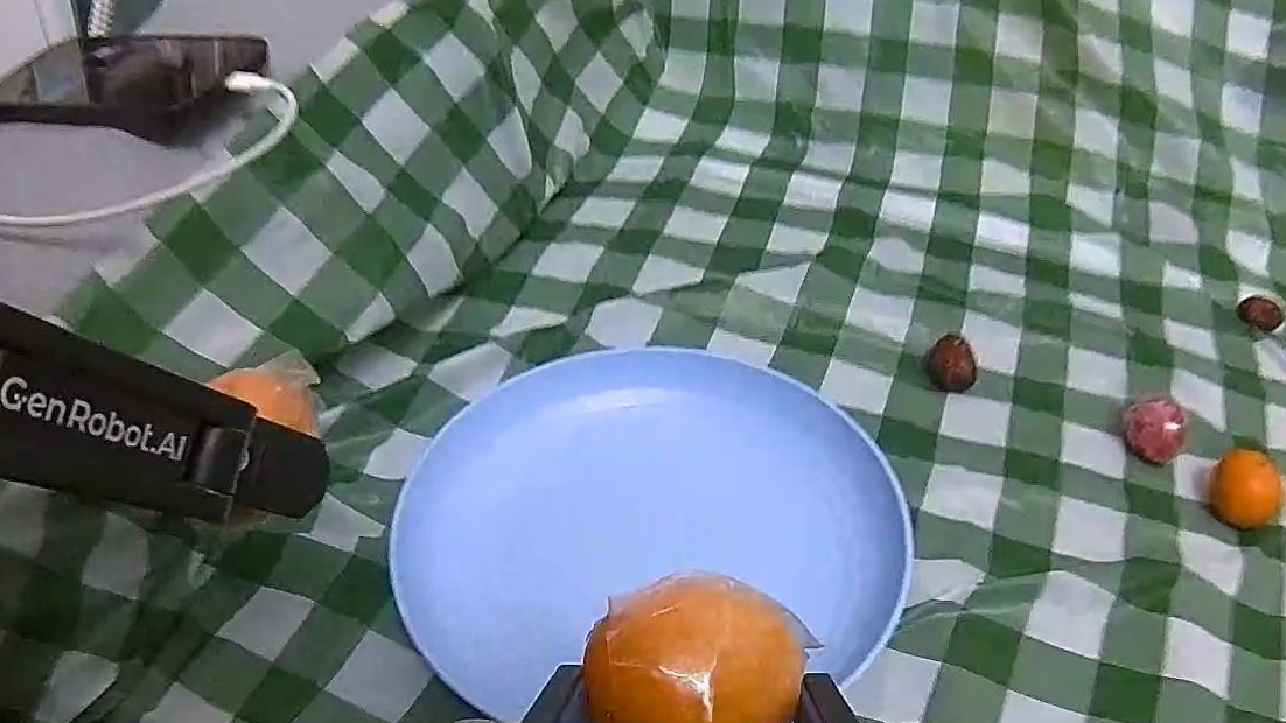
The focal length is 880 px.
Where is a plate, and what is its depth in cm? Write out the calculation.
Position in the image: (596, 476)
Opposite edges: (389, 555), (904, 496)
Apparent size = √((904 − 389)² + (555 − 496)²) = 518 px
Physical size ≈ 20.4 cm
Depth = focal length × physical size ÷ apparent size = 880 × 20.4 ÷ 518 = 34.7 cm
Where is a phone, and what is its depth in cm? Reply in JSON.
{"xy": [142, 86], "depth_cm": 30.7}
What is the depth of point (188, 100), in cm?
30.0
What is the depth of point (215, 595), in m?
0.327
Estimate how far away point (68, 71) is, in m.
0.318
